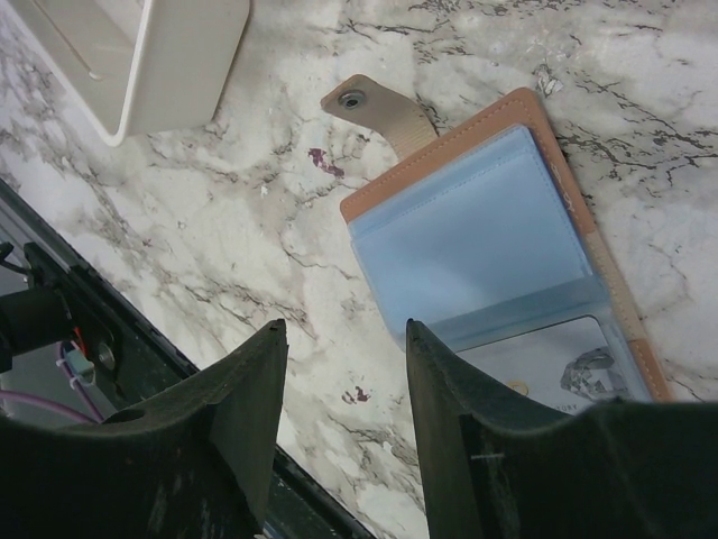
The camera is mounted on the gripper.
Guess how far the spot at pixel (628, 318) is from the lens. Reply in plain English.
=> 15.8 centimetres, roughly.
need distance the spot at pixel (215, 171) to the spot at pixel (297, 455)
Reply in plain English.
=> approx 20.1 centimetres
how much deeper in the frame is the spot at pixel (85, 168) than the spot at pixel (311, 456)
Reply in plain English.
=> The gap is 8.5 centimetres.
